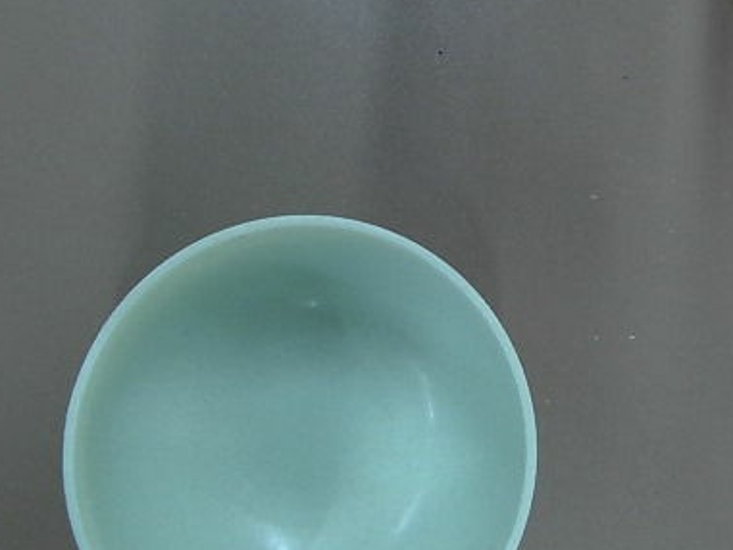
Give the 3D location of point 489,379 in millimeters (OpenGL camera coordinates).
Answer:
(38, -32, -275)

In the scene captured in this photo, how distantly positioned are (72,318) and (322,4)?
0.471 ft

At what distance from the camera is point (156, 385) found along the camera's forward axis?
0.293 meters

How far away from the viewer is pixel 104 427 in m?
0.273

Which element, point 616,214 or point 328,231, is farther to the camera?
point 616,214

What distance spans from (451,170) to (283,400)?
101 mm

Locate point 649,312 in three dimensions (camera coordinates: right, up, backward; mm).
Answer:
(103, -14, -321)

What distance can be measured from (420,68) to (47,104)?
0.443 ft

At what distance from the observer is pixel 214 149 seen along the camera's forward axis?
1.053 feet

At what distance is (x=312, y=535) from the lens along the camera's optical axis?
1.013 feet

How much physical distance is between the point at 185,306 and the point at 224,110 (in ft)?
0.260

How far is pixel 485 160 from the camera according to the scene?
12.72 inches

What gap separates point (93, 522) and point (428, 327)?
4.53 inches

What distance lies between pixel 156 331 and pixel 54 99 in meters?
0.101

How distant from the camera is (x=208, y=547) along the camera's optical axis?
0.299 meters

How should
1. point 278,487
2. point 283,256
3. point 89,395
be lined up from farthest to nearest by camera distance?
point 278,487
point 283,256
point 89,395

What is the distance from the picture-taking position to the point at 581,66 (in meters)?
0.326

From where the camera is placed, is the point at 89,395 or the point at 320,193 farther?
the point at 320,193

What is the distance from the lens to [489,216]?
322 mm

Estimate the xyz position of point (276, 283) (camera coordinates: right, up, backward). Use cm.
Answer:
(-3.0, -0.3, -29.9)

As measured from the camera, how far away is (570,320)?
321mm

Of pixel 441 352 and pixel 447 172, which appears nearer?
pixel 441 352

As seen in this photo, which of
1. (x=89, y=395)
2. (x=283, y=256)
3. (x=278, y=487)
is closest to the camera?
(x=89, y=395)
